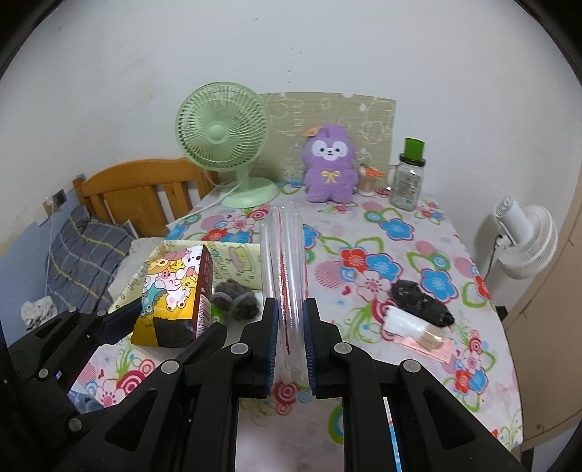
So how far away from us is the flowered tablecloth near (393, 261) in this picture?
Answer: Roughly 15.3in from the viewpoint.
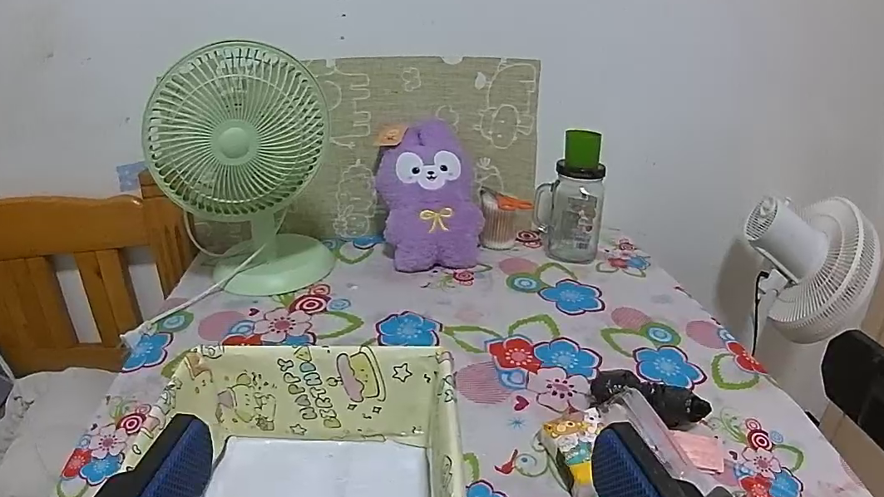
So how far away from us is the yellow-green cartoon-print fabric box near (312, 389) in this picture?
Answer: Roughly 15.1in from the viewpoint.
